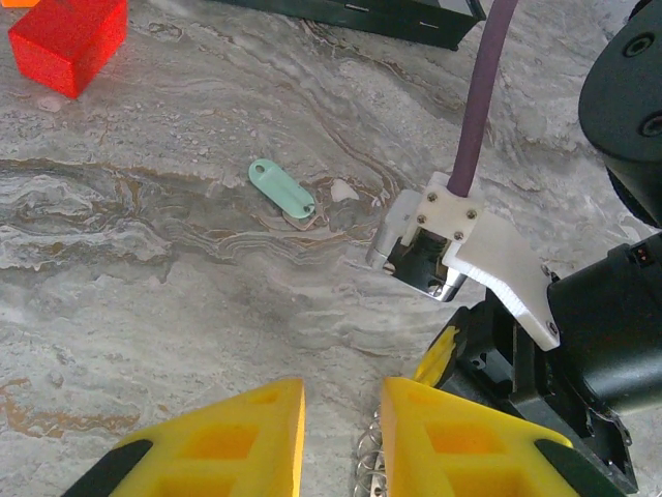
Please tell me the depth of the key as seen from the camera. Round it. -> It's about 0.26 m away.
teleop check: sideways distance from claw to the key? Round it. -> Just about 0.04 m to the left.
